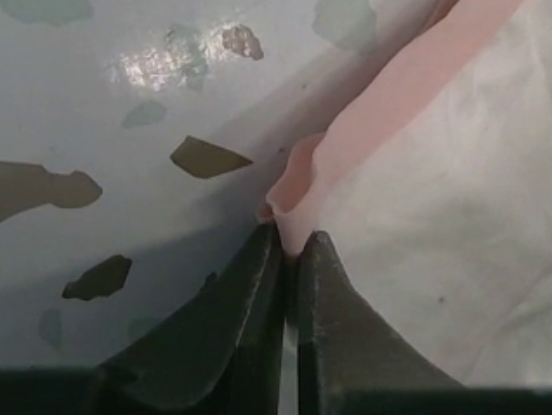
- Which is closer to where the photo was taken from, point (x=405, y=247) or point (x=80, y=158)?
- point (x=80, y=158)
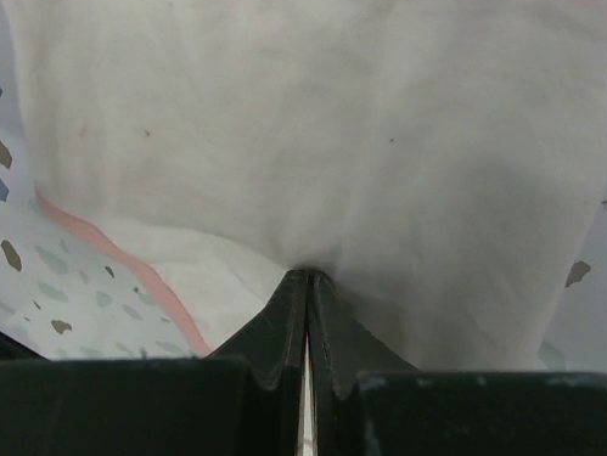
- Which is closer to where the photo was taken from, point (x=378, y=409) or point (x=260, y=130)?
- point (x=378, y=409)
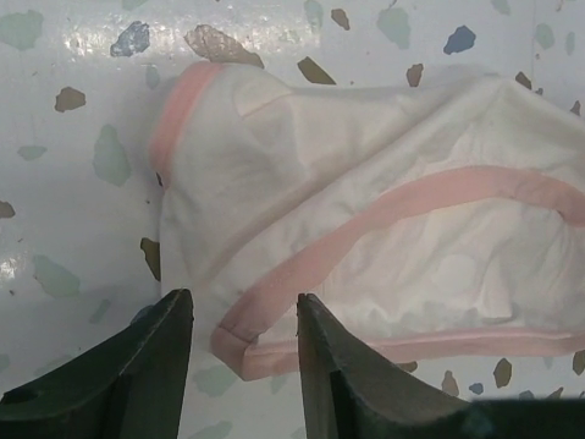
- Which is closer to where the photo was taken from, point (x=59, y=83) or point (x=464, y=168)?
- point (x=59, y=83)
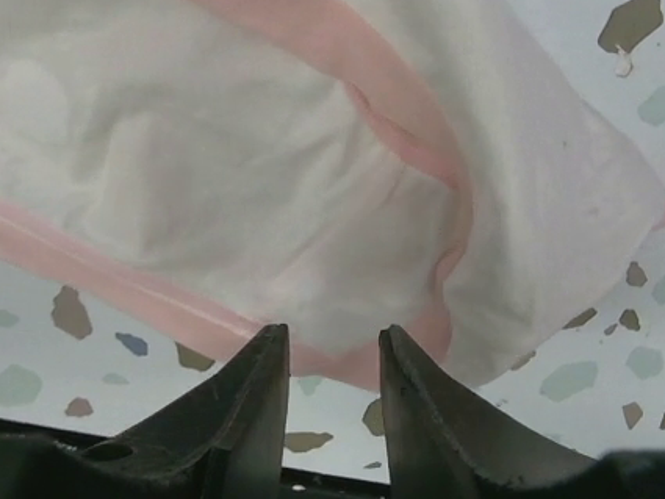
- Which is closer to where the photo was taken from, point (x=160, y=348) or point (x=499, y=421)?
- point (x=499, y=421)
